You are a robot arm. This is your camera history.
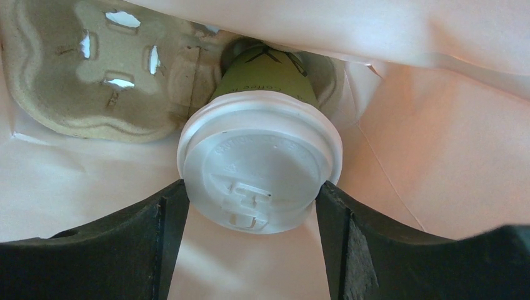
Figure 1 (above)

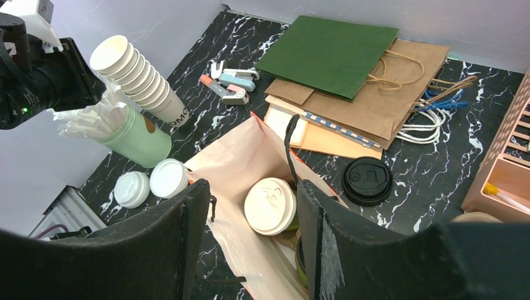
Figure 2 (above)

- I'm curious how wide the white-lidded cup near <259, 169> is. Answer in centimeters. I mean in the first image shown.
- 8.1 centimetres
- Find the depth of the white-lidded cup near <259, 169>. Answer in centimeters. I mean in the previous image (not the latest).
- 12.7 centimetres
